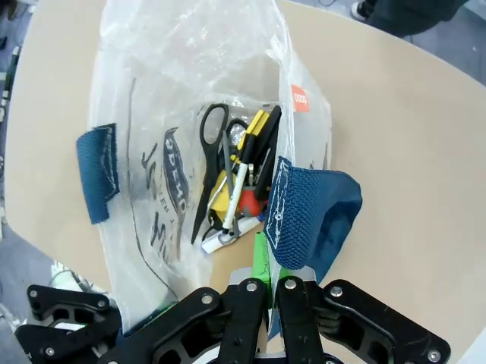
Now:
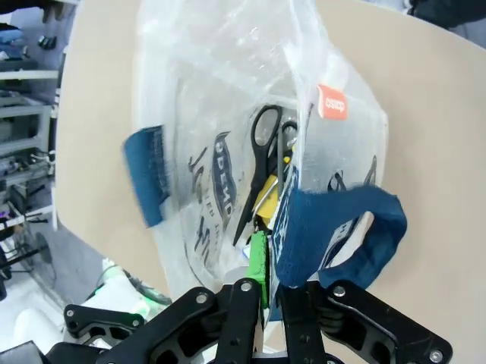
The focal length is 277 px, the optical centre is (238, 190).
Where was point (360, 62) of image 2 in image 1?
[304, 62]
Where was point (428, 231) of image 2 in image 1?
[371, 218]
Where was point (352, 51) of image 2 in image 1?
[297, 52]
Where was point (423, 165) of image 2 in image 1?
[363, 157]
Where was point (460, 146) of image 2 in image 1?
[399, 139]
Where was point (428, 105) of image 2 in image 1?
[368, 102]
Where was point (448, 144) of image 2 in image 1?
[387, 137]
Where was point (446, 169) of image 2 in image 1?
[385, 160]
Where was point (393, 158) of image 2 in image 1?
[334, 150]
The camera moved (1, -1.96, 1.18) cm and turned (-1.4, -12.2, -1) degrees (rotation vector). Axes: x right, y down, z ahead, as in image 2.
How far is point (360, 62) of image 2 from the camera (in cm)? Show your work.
Same point in image 1: (304, 62)
Lens distortion: too large to triangulate
Depth by eye ≈ 32.3 cm
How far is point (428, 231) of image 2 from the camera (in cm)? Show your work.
Same point in image 1: (371, 218)
Lens distortion: too large to triangulate
Depth by eye ≈ 31.6 cm
